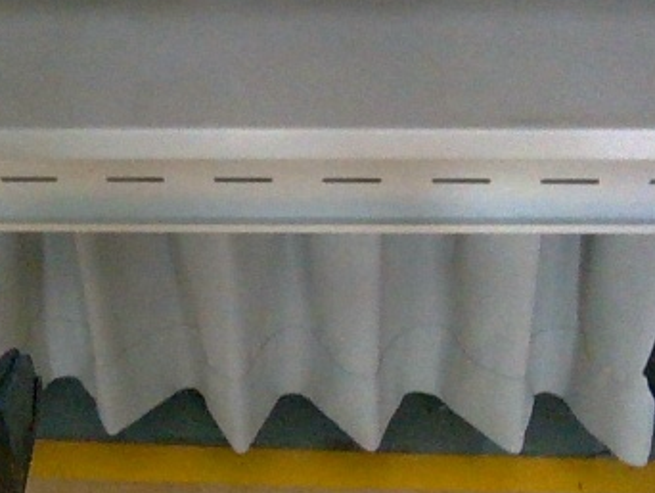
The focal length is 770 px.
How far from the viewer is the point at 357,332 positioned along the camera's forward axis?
809 mm

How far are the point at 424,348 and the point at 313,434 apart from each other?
0.486ft

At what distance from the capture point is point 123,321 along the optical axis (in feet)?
2.60

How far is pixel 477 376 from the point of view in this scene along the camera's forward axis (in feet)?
2.67

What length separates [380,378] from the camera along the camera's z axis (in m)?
0.81

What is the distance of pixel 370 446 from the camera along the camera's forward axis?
0.80m

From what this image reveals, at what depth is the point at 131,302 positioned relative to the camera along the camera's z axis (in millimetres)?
781

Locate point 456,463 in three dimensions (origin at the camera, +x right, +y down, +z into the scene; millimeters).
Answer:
(129, 218, 809)

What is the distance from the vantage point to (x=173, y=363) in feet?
2.65

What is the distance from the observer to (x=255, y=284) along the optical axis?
771 mm

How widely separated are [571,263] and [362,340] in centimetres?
22.5

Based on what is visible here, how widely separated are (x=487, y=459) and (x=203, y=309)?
0.33 meters

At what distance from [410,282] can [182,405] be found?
0.896ft

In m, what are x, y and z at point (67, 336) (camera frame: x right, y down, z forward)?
(-0.281, 0.098, 0.813)

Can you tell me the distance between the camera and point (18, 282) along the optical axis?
0.74 m

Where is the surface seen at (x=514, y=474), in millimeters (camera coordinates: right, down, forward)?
(185, 227, 806)
